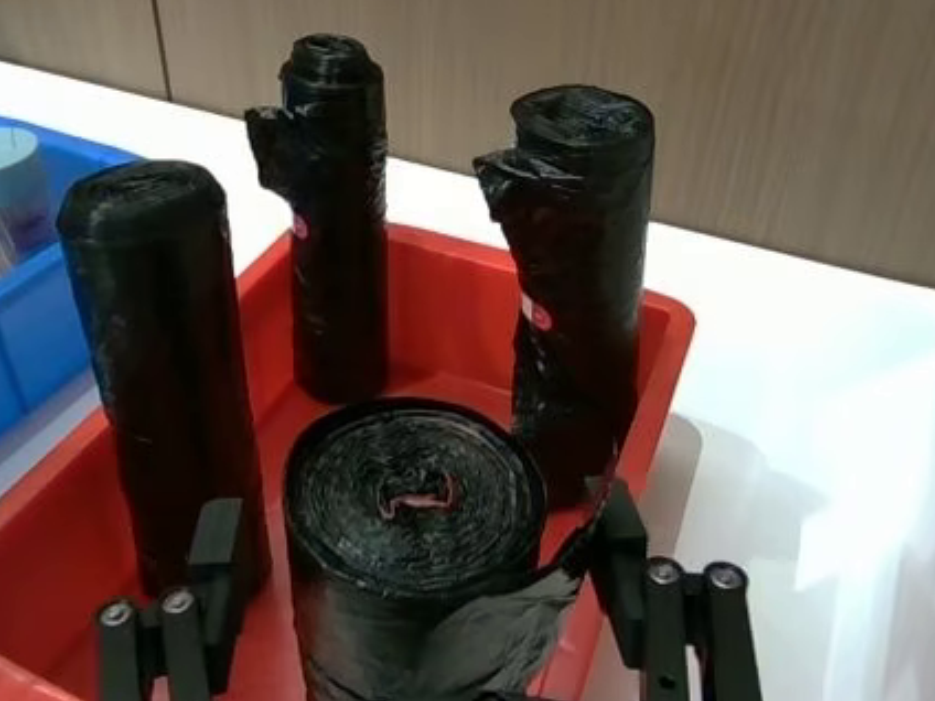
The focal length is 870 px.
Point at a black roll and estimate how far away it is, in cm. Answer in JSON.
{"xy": [142, 225], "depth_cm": 22.3}
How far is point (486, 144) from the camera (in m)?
0.565
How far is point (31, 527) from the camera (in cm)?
26.5
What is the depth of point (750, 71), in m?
0.464
